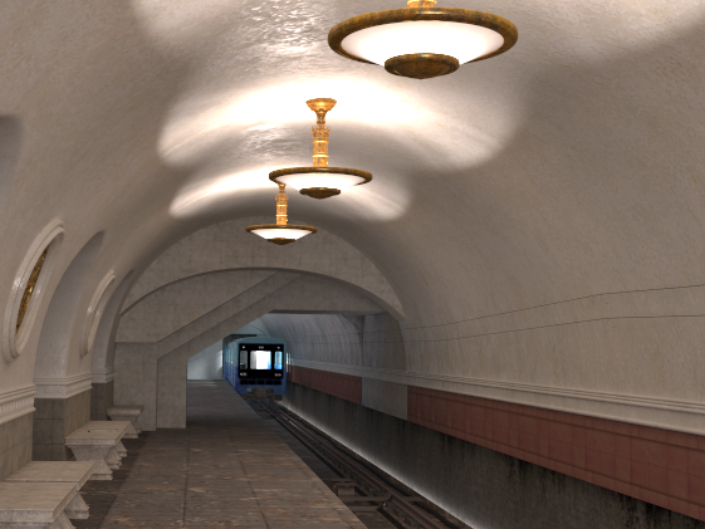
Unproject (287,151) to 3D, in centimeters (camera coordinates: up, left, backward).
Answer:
(138, 80, -1353)

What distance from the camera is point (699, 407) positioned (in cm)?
910

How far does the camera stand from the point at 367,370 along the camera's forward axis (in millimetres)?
25930

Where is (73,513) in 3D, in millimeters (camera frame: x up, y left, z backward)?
(-2312, 2590, -10207)

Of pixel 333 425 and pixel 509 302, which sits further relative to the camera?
pixel 333 425

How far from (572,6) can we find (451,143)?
4.21 metres

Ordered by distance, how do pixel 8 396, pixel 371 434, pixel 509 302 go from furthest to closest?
pixel 371 434
pixel 509 302
pixel 8 396

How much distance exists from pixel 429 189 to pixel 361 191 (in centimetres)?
223

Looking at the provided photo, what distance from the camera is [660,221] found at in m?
8.98

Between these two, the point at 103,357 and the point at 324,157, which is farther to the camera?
the point at 103,357

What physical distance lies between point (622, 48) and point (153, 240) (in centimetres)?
1088

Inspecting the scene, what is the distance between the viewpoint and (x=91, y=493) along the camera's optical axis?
12032 mm

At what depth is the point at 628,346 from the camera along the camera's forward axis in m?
10.5

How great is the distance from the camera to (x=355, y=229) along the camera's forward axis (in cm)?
1877

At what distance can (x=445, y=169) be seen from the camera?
1233 cm

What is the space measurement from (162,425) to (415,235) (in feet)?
27.6

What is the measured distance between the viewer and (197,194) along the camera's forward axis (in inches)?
600

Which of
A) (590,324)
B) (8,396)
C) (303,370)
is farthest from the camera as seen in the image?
(303,370)

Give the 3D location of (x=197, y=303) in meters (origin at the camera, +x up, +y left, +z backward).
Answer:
(-0.73, 2.92, -20.86)

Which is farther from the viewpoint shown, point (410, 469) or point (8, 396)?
point (410, 469)

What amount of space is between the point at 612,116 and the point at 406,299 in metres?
11.6

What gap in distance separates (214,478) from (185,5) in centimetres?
824

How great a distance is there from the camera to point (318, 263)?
66.7 feet
